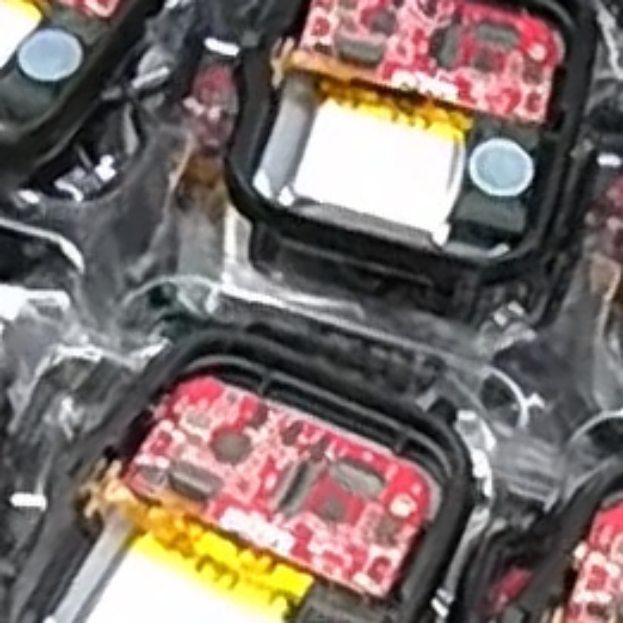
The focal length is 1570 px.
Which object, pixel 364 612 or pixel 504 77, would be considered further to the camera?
pixel 504 77

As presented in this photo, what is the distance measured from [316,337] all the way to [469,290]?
0.058ft

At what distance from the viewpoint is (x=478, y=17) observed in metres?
0.188

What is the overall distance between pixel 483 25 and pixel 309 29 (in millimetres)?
21

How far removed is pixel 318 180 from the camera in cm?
17.9

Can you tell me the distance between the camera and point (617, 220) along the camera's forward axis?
17.5 cm

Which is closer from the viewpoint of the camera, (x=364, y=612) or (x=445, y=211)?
(x=364, y=612)

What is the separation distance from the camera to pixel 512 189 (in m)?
0.177

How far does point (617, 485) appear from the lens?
164 mm

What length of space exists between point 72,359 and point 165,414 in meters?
0.011

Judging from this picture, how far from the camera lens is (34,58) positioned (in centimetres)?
17.7

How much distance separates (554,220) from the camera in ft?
0.573

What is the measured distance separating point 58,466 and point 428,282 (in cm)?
4.5

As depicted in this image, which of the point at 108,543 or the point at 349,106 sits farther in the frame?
the point at 349,106

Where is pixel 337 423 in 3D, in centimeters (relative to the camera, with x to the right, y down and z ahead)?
(0.3, 1.2, 16.7)

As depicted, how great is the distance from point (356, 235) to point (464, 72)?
2.6cm

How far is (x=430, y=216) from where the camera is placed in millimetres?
177

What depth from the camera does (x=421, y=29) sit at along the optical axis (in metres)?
0.187

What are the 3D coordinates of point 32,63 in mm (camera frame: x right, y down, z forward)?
(-32, -28, 177)

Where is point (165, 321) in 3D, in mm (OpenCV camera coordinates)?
(-16, 1, 170)
